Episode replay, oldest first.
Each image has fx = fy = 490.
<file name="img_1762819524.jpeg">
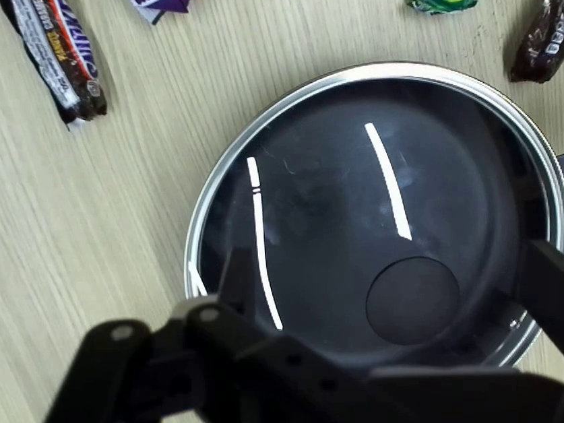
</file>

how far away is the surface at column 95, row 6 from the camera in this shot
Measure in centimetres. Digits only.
33.4
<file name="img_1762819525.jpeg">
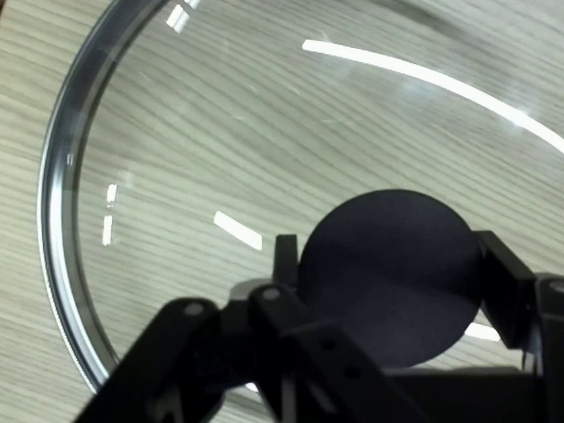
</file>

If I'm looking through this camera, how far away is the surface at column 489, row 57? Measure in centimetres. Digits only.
24.7
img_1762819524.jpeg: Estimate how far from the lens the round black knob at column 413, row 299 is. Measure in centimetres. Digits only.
29.1
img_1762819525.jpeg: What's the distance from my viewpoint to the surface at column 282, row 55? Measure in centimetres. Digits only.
24.6
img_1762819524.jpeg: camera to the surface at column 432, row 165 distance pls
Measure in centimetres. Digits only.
39.1
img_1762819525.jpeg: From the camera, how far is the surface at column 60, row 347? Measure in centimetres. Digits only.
27.1
